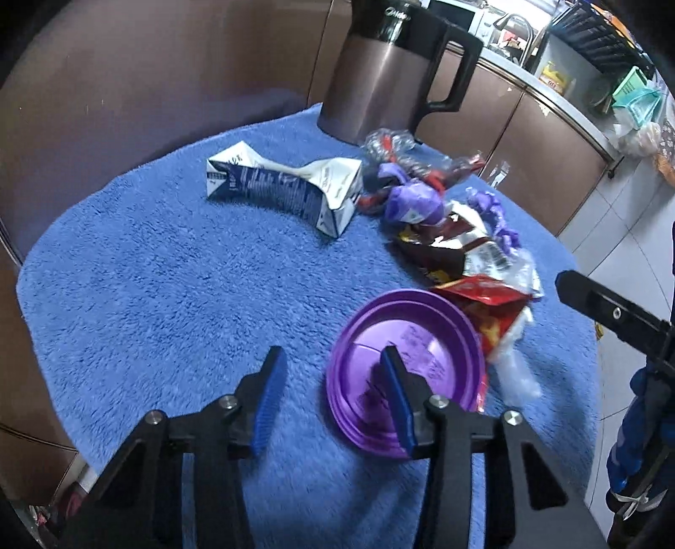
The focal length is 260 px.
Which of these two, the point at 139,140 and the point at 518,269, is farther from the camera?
the point at 139,140

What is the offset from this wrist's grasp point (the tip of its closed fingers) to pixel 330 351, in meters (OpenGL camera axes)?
(-0.002, -0.003, -0.014)

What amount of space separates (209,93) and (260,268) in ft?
0.914

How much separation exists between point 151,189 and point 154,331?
15.2 cm

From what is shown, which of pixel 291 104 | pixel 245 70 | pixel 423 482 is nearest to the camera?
pixel 423 482

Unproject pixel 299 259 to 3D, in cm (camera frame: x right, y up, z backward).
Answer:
(-2.4, 1.7, -18.0)

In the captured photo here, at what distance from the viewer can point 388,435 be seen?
0.111 m

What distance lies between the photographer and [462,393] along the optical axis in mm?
117

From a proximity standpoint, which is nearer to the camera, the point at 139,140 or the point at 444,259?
the point at 444,259

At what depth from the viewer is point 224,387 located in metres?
0.118

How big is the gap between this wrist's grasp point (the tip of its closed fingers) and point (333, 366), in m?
0.014

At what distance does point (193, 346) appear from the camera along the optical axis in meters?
0.126

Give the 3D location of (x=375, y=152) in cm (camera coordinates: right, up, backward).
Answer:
(4.1, 12.9, -22.9)

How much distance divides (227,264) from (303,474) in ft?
0.443

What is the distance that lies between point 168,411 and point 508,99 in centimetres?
112.7

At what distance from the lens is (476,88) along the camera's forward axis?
62.9cm

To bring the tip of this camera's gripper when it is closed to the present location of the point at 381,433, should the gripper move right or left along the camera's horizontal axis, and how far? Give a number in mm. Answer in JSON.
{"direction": "right", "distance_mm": 24}

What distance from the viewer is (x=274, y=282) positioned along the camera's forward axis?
0.164 m

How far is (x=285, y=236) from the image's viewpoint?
0.190m

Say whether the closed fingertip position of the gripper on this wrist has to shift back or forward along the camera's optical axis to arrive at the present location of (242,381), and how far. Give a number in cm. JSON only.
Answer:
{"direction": "back", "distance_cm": 3.9}

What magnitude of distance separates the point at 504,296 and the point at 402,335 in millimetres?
65

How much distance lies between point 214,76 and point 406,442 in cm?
40.0

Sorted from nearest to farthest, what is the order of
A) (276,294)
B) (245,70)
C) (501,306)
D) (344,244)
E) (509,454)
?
(509,454)
(501,306)
(276,294)
(344,244)
(245,70)

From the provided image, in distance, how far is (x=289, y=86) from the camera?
0.360 metres

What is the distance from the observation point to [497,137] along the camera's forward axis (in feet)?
2.329

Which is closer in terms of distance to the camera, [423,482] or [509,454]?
[509,454]

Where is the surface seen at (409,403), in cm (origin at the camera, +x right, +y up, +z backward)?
(2.6, -4.1, -8.0)
